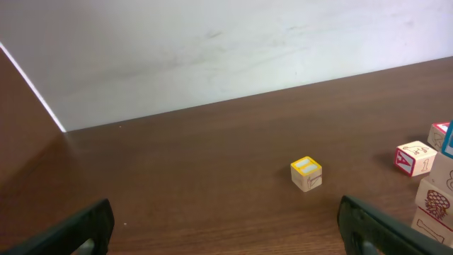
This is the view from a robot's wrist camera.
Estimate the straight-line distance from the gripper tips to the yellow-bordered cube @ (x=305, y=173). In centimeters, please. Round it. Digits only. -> 22
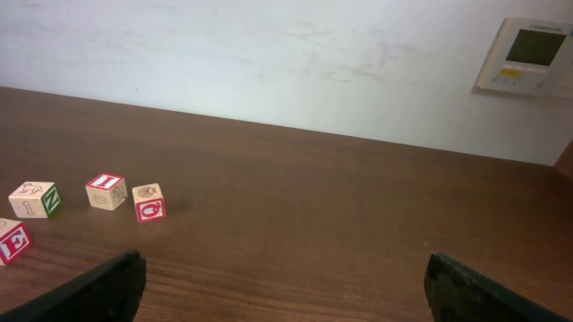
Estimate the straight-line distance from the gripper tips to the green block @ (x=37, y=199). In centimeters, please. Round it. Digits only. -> 34
